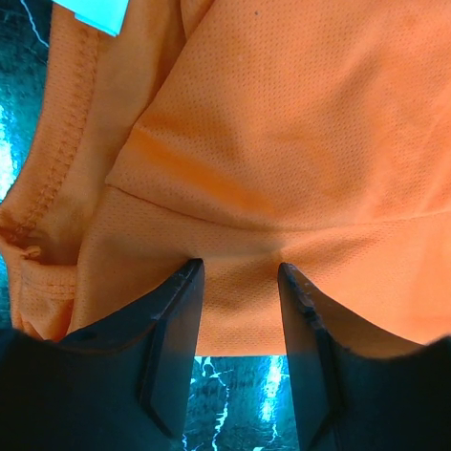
Prompt: Along the approach axis only, how far from the fingertips to the small white label? Measure in millimetres. Roughly is fine.
Response: 26 millimetres.

Prompt: Work out how far the gripper fingertips are from the orange cloth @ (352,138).
A: 68 millimetres
B: 130 millimetres
Response: A

Prompt: Does the ray from the fingers go within 46 millimetres of the small white label?
A: Yes
B: No
Response: B

